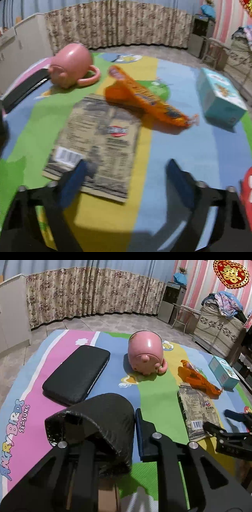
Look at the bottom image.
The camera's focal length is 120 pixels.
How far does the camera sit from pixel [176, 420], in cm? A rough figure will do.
18 centimeters

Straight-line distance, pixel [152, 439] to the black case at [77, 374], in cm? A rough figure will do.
17 centimeters

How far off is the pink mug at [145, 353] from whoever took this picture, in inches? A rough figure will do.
8 inches

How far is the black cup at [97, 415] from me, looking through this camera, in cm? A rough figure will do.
7 centimeters

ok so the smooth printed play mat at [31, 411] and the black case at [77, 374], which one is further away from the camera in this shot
the black case

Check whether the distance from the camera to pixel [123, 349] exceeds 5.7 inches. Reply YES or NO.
YES

